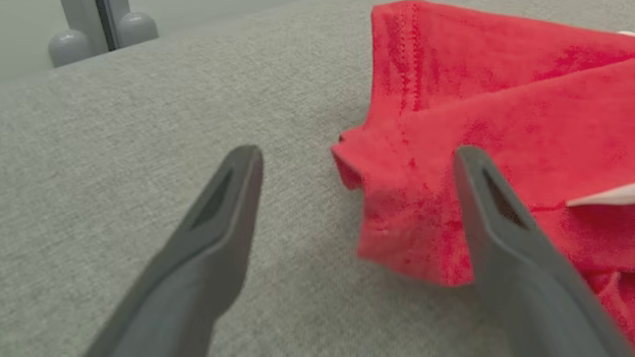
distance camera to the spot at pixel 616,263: 11.8 centimeters
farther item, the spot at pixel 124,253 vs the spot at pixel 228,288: the spot at pixel 124,253
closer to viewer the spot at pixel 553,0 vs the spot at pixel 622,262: the spot at pixel 622,262
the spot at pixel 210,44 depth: 28.1 centimeters
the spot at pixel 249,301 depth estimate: 15.2 centimeters
